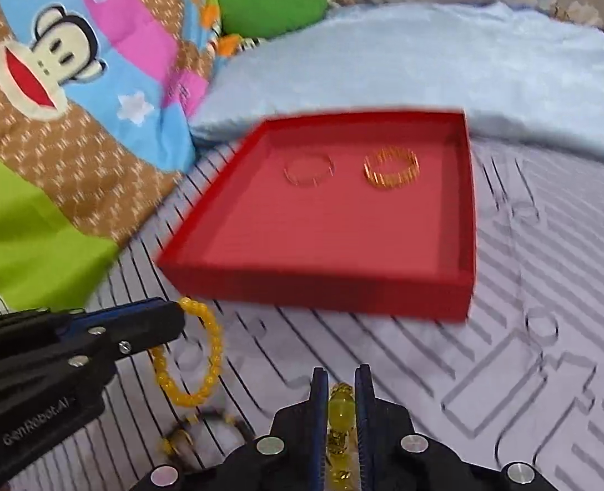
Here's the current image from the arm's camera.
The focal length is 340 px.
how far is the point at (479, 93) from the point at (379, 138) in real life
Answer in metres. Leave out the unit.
0.158
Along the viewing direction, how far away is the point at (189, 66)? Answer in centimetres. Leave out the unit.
60.6
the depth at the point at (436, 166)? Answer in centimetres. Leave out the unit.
33.6
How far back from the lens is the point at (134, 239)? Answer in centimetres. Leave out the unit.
39.5
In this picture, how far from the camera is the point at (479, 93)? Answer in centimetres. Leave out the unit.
37.6
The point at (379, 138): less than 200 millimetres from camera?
No.
